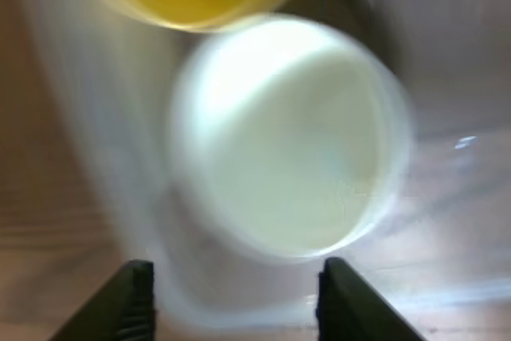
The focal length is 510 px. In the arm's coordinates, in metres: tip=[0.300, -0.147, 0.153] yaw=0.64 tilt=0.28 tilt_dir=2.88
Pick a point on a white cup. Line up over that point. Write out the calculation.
White cup: at (293, 123)
Going straight down, the gripper lands at: (261, 152)
Error right in the picture ≈ 0.011 m
Error up in the picture ≈ 0.011 m
Picture right, in the arm's axes = (cos(yaw), sin(yaw)) = (cos(0.64), sin(0.64)) = (0.802, 0.597)
Picture up, in the arm's axes = (-sin(yaw), cos(yaw)) = (-0.597, 0.802)
Move = error right × picture right + error up × picture up = 0.011 × (0.802, 0.597) + 0.011 × (-0.597, 0.802) = (0.002, 0.015) m
New position = tip + move = (0.300, -0.147) + (0.002, 0.015) = (0.302, -0.132) m
Distance to move = √(0.002² + 0.015²) = 0.015 m
Lined up to begin with (within 0.02 m)? 0.015 < 0.02, so yes
